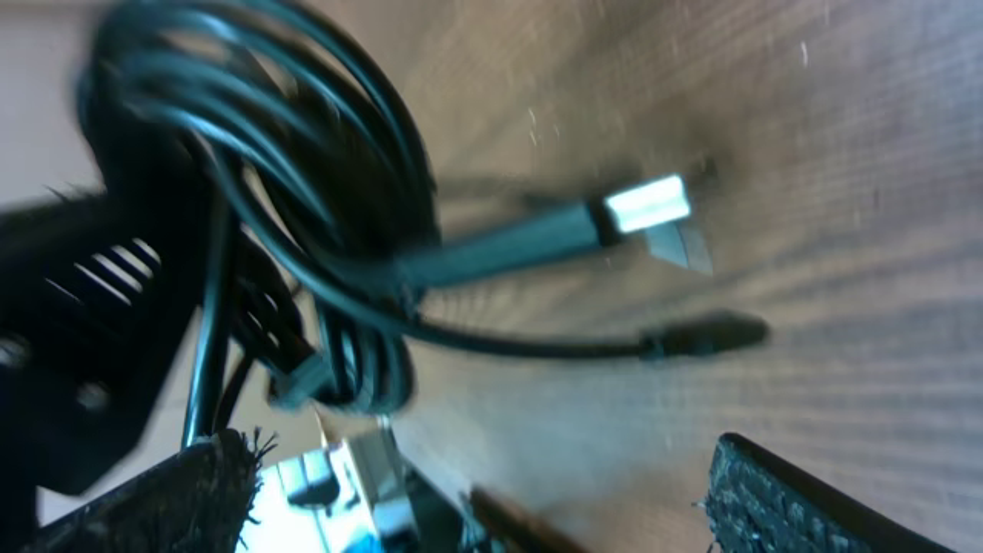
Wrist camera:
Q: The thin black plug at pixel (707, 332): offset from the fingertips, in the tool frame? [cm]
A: Go 8.1 cm to the right, 2.6 cm down and 8.8 cm forward.
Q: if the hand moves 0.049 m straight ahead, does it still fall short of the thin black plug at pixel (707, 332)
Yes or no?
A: Yes.
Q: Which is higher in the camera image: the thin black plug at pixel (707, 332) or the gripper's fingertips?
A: The thin black plug at pixel (707, 332) is higher in the camera image.
